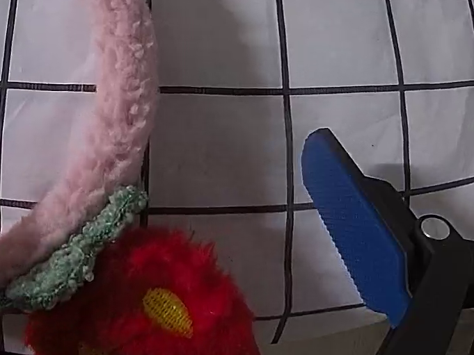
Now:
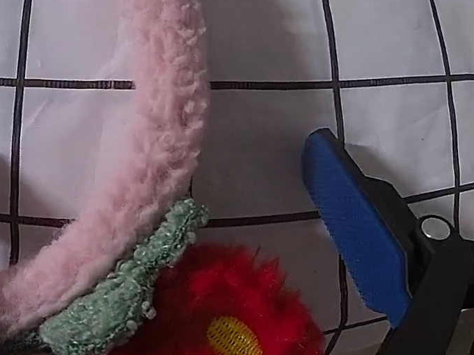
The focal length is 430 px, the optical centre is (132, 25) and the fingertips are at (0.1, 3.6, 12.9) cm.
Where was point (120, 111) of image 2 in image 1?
[85, 110]
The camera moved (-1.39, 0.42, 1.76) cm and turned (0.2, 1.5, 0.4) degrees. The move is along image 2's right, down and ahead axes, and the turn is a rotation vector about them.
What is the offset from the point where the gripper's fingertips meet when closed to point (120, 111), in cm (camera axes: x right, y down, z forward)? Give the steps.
Match in image 1: (85, 110)
Lens distortion: small
Without the rotation = (85, 110) rotated by (-0.2, -1.5, -0.4) degrees = (74, 112)
Parallax in x = 74 - 120 = -46 px
Pixels from centre = 74 - 132 = -58 px
Depth = (focal length · move right - pixels from centre · move ahead) / parallax = (430 · (-1.39) - (-58) · 1.76) / (-46) = (-597.7 - (-102.08)) / (-46) = -495.62 / (-46) = 10.8 cm
Right of the camera = (x - centre x) · depth / focal length = (120 - 132) · 10.8 / 430 = -0.3 cm
Down from the camera = (y - centre y) · depth / focal length = (111 - 25) · 10.8 / 430 = 2.2 cm
Offset = (right, down, depth) - fingertips = (-0.3, 2.2, 10.8) - (0.1, 3.6, 12.9) = (-0.4, -1.4, -2.1) cm
Between the fingers? no
